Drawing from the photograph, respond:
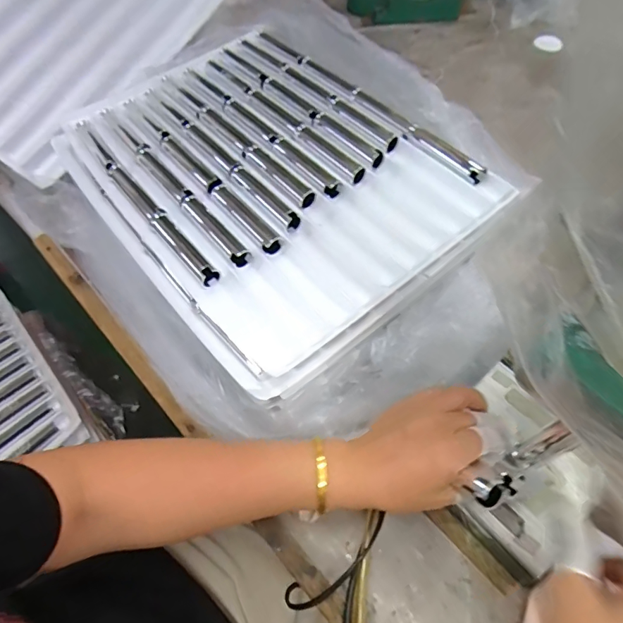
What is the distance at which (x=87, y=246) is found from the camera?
21.32 inches

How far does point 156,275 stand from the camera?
1.356 feet

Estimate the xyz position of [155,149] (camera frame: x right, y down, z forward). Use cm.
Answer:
(-17.0, -17.7, 47.7)

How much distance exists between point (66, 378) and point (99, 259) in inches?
10.20

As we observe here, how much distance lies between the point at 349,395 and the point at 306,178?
21.9 cm

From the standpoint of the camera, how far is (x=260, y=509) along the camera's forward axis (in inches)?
12.66

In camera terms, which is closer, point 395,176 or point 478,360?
point 478,360

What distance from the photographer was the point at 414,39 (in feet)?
2.609

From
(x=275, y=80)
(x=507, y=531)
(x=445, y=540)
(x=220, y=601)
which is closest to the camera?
(x=507, y=531)

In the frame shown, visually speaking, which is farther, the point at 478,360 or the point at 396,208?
the point at 396,208

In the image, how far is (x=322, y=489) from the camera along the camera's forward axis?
1.049 feet

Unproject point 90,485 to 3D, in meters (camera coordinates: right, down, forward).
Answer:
(-0.150, 0.119, 0.297)

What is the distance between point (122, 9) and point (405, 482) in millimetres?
745

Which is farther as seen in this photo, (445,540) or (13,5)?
(13,5)

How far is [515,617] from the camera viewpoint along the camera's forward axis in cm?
34.3

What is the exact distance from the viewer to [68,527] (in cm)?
29.6

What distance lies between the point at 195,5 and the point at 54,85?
248 millimetres

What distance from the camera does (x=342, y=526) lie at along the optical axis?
1.250 feet

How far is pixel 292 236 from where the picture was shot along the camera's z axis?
415 mm

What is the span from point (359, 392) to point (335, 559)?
14.1cm

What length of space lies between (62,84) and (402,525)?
2.251 feet

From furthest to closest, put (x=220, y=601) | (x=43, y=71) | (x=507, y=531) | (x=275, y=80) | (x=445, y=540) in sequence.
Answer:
(x=43, y=71) > (x=275, y=80) > (x=220, y=601) > (x=445, y=540) > (x=507, y=531)

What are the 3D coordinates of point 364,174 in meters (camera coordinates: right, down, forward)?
(0.055, -0.141, 0.448)
